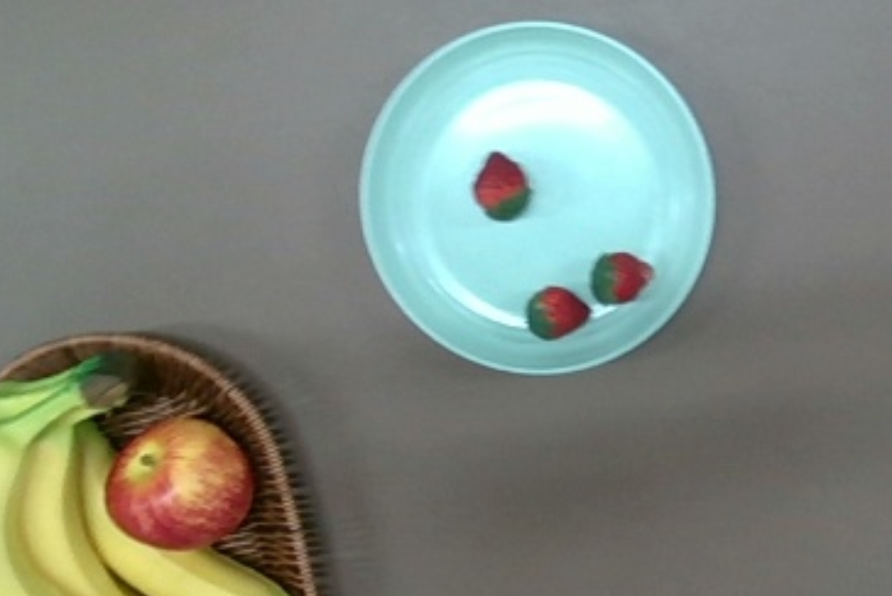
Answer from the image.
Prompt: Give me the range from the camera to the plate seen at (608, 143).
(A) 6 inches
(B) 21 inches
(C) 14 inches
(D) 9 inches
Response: (B)

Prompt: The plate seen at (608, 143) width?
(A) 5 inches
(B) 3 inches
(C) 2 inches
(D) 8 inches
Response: (D)

